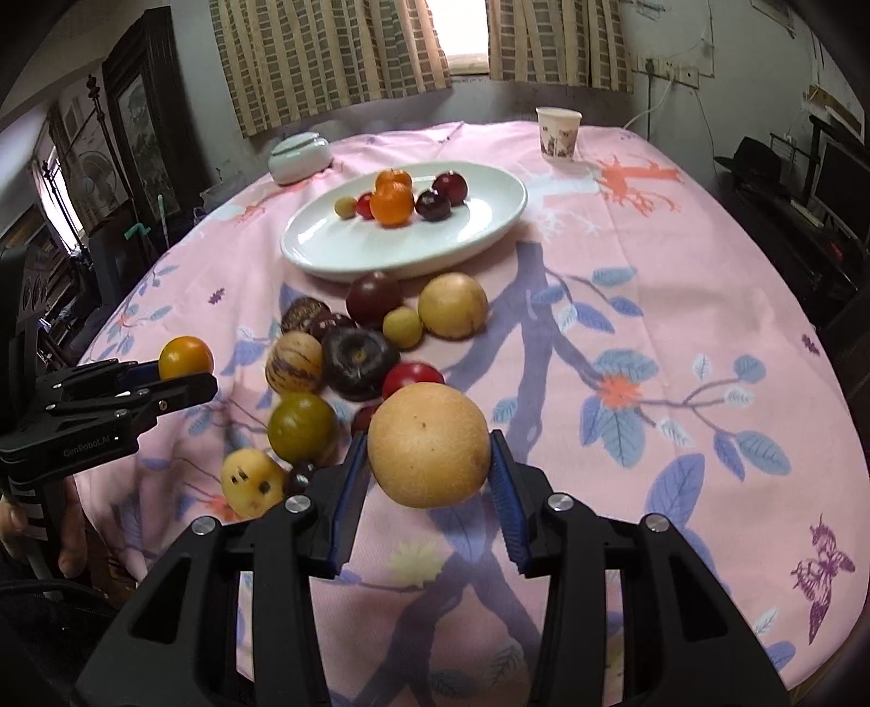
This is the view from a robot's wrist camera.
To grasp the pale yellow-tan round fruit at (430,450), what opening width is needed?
3.9 centimetres.
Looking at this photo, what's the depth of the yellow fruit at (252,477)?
13.7 centimetres.
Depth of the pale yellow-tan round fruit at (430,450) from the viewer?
9.5 centimetres.
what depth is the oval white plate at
32.0 centimetres.
